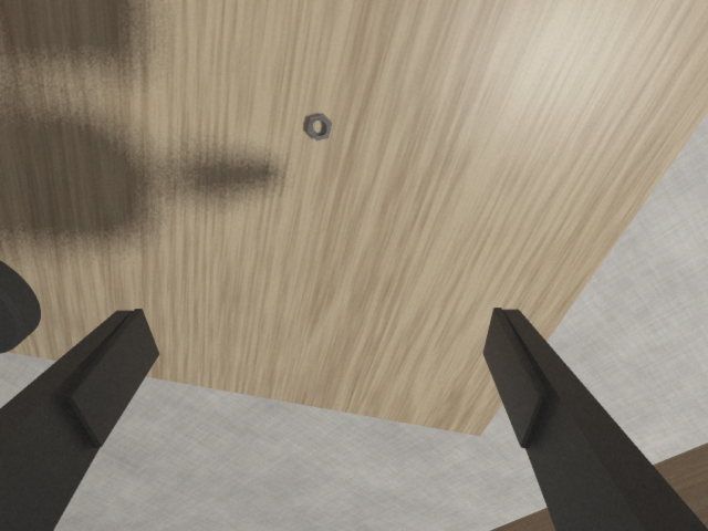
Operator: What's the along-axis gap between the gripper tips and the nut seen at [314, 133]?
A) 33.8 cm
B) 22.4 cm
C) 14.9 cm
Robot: C
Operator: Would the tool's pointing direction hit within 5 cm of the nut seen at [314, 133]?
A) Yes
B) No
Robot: A
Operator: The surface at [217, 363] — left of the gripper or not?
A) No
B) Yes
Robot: B
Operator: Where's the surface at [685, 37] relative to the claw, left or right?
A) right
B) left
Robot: A
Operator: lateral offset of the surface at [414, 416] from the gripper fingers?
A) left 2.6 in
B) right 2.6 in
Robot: B
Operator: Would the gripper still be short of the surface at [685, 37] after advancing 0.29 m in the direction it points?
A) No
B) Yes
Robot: A
